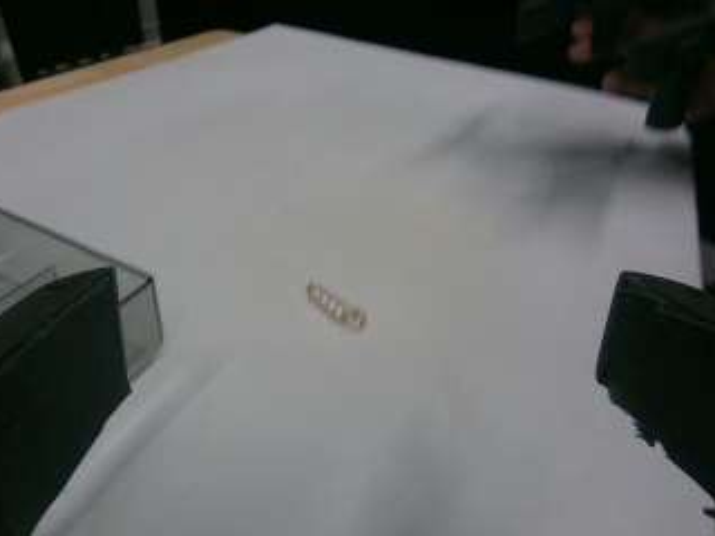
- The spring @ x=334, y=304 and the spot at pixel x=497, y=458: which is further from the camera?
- The spring @ x=334, y=304
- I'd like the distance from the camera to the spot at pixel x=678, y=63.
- Roughly 0.283 metres
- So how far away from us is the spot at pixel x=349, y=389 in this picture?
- Roughly 0.203 metres
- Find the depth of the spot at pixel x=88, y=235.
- Roughly 0.263 metres
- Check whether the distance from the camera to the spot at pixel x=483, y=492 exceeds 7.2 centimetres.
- Yes
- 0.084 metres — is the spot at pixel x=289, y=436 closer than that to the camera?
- No
